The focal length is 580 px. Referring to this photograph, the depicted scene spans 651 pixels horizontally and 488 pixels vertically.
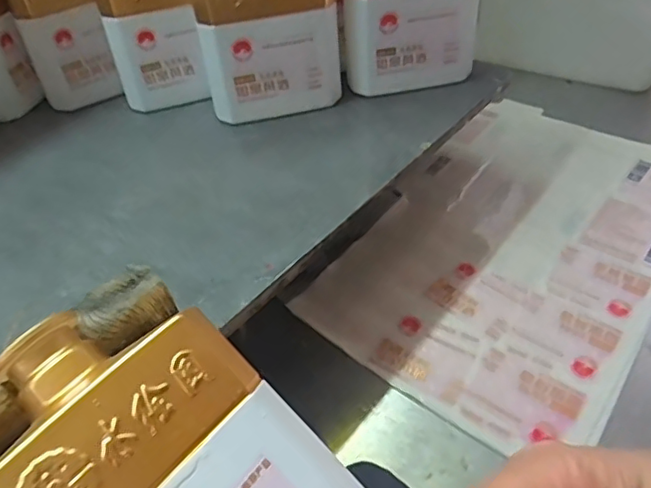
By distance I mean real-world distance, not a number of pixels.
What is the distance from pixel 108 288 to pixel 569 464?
199mm

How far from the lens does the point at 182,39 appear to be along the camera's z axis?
487 mm

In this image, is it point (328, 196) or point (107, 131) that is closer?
point (328, 196)

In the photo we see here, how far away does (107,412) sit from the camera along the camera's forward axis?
21.9 centimetres

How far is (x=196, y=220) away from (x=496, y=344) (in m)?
0.253

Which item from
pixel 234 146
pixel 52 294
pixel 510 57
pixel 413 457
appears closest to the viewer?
pixel 52 294

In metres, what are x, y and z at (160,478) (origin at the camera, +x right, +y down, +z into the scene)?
(-0.060, 0.085, 0.218)

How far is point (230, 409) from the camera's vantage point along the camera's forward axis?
235mm

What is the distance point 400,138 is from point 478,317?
161mm

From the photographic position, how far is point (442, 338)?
480 millimetres

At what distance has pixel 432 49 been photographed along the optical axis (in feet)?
1.622

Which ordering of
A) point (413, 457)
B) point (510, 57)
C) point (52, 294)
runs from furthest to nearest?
point (510, 57)
point (413, 457)
point (52, 294)

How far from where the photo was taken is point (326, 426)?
0.432 m

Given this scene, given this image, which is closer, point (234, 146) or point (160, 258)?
point (160, 258)

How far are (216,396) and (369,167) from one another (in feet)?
0.843

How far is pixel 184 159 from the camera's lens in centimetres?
46.9

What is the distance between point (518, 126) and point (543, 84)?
13.3 centimetres

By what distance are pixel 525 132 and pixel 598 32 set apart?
0.477 feet

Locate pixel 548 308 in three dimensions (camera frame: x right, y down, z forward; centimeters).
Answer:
(18.3, 5.2, 48.9)

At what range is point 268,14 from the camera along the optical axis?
0.441 m

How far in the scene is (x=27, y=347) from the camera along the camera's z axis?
0.761ft

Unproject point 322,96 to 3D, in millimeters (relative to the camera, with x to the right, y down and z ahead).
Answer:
(-3, -131, 508)

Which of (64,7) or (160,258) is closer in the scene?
(160,258)
